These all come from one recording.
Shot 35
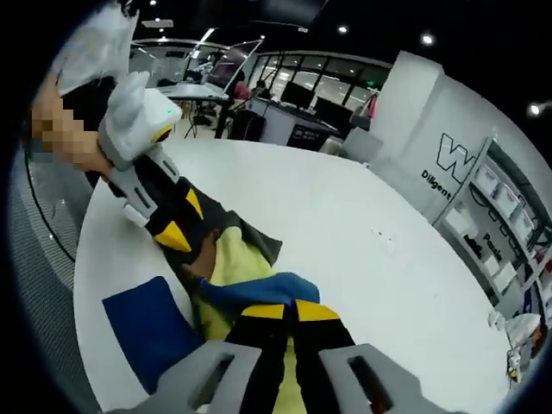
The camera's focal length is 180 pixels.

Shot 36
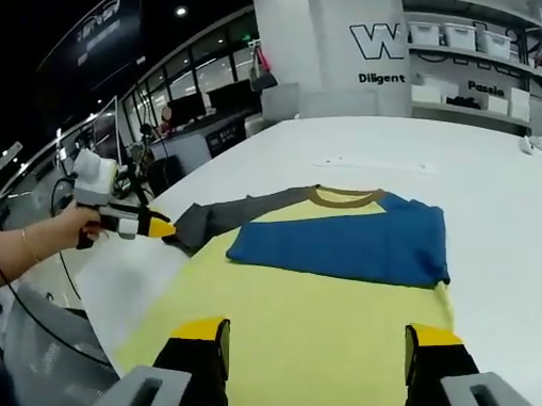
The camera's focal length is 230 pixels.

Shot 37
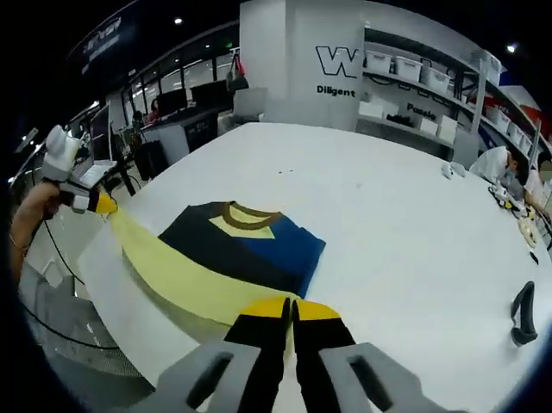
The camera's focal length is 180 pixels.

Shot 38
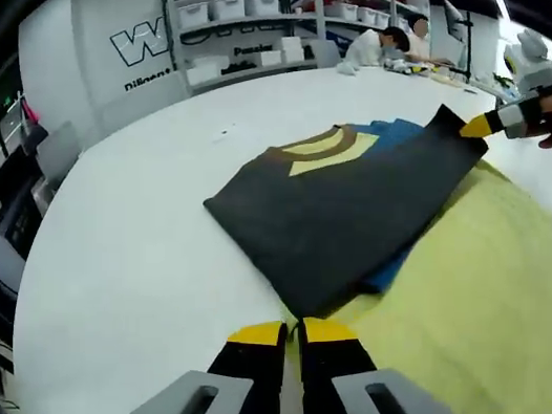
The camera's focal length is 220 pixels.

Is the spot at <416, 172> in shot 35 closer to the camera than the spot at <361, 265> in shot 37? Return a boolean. False
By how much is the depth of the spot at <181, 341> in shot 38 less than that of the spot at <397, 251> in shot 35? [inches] 10.5
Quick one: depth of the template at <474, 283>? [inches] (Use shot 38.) 4.3
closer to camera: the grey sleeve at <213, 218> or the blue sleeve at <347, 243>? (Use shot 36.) blue sleeve
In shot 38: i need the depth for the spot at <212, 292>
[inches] 5.7
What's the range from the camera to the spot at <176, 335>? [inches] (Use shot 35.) 4.8
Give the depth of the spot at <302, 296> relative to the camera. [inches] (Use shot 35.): 4.3
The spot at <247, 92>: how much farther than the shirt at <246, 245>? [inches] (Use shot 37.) 61.5
